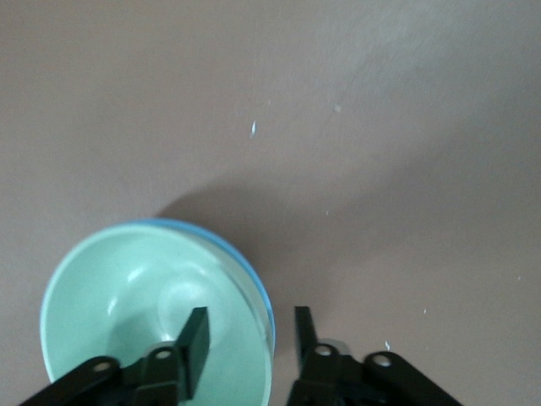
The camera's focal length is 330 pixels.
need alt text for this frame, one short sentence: A robot gripper reaches toward nested round containers on a plain surface.
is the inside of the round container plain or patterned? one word Plain
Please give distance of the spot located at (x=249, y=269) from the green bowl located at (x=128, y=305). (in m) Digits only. 0.088
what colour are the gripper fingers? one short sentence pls The gripper fingers are black.
